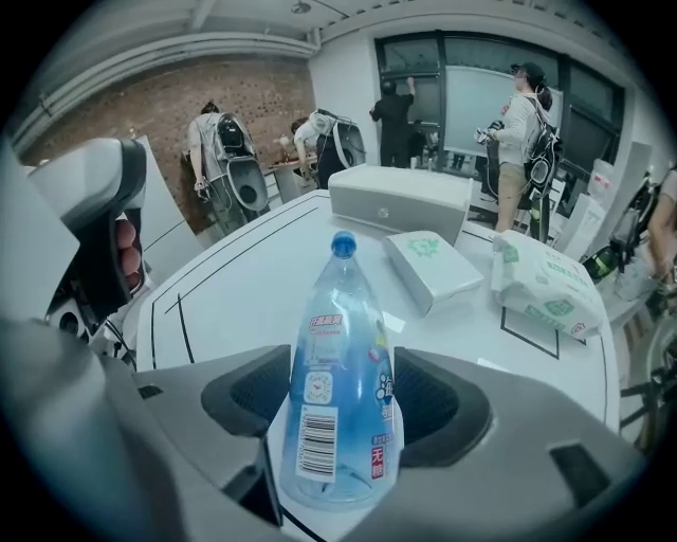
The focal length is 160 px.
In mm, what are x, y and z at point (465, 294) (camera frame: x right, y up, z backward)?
(128, -27, -136)

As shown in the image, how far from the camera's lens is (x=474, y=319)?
5.55 inches

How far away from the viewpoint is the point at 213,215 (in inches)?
65.46

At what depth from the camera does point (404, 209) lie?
217 mm

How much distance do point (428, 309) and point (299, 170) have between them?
220.0cm

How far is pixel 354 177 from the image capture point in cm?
28.3

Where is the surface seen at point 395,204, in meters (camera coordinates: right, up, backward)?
(0.083, 0.095, -0.223)

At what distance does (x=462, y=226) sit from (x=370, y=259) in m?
0.134

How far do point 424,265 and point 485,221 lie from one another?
2.312 metres

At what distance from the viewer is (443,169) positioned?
1.921 metres

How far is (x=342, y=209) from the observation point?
0.301 meters

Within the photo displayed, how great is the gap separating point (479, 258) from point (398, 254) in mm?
142

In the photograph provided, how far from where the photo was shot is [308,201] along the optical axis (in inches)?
16.77

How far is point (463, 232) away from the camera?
240 millimetres

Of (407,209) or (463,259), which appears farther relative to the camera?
(407,209)

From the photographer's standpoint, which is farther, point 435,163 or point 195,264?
point 435,163

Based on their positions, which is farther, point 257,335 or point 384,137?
point 384,137
